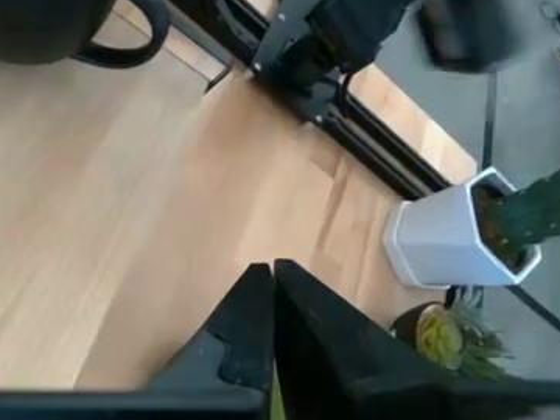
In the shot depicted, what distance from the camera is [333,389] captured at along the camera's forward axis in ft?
0.213

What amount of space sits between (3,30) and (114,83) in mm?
105

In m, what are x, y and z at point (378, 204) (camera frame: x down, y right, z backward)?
(-0.008, 0.136, -0.724)

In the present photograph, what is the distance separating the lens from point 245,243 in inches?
21.96

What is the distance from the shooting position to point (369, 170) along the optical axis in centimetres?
73.5

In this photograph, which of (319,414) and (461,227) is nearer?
(319,414)

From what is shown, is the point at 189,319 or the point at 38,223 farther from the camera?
the point at 189,319

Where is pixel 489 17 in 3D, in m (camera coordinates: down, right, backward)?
(-0.090, 0.096, -0.243)

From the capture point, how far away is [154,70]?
37.7 centimetres

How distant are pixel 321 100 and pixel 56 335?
1.580 ft

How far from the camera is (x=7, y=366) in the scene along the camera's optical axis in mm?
254

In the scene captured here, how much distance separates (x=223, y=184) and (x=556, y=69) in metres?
3.879

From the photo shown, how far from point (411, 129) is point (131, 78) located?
1.874 feet

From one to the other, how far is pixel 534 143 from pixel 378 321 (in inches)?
113.18

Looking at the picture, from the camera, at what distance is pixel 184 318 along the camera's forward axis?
0.484m

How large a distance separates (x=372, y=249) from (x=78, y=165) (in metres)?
0.458

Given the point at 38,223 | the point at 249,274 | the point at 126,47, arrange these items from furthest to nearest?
the point at 126,47
the point at 38,223
the point at 249,274

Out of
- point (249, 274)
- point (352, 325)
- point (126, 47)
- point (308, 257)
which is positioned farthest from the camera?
point (308, 257)

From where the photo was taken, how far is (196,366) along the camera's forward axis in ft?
0.199

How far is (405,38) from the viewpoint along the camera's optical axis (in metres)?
2.599

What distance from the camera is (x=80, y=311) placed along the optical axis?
0.289 meters

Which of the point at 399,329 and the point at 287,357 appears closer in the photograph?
the point at 287,357

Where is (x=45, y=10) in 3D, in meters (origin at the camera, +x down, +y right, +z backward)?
(-0.104, -0.122, -0.244)
